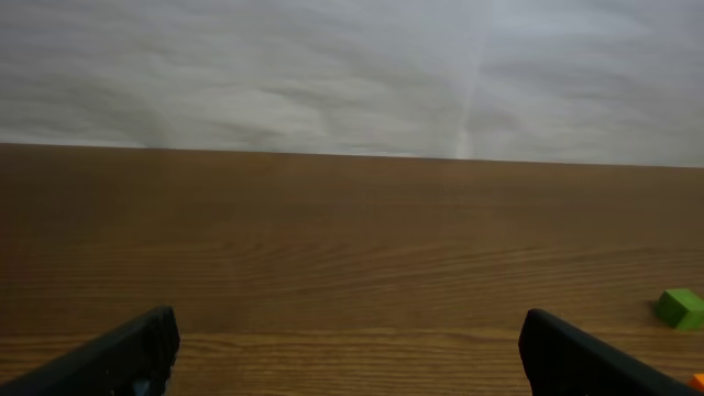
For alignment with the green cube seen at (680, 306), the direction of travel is right.
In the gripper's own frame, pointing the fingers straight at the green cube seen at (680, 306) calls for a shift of 12.2 inches to the right and 6.5 inches down.
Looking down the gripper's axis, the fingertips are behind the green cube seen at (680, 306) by 7.6 inches.
